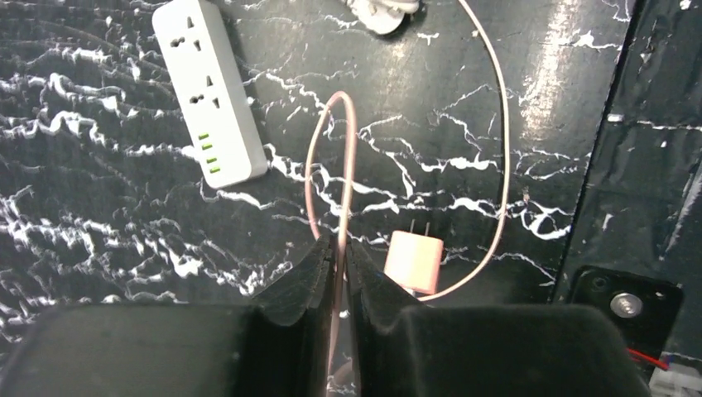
<question>If the white power strip were pushed sideways toward the image's middle, would it go left or right?</question>
<answer>right</answer>
<question>In OpenGL-style texture coordinates with v = 0 at the bottom of the image, which has the smaller v, the plug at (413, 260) or the white power strip?</question>
<answer>the plug</answer>
<question>If the plug is dragged toward the white power strip, which side of the plug leads, left or right?</question>
<answer>left</answer>
